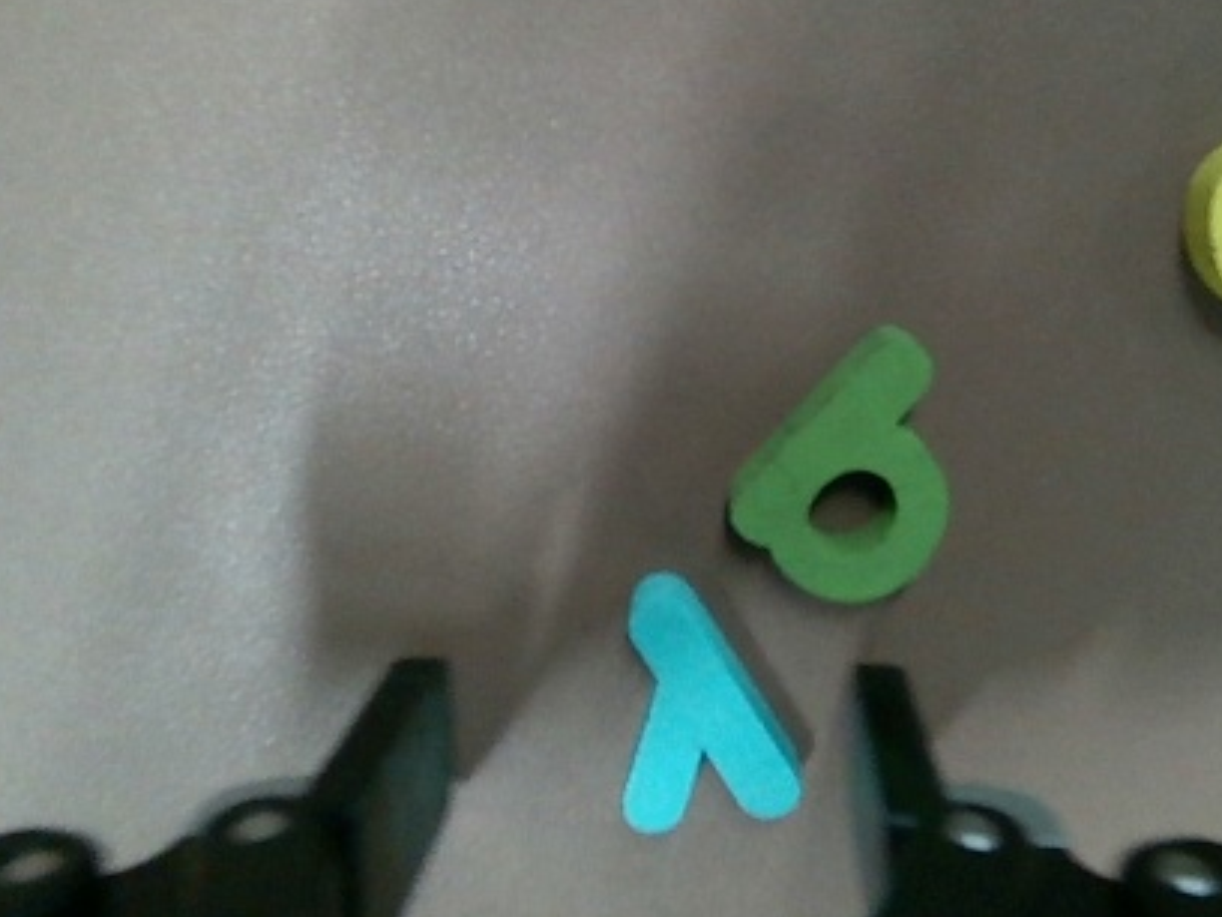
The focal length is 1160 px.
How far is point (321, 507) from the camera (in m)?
0.15
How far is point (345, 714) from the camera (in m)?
0.16
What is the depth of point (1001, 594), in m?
0.16
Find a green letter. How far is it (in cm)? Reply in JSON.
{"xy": [849, 471], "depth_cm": 15.2}
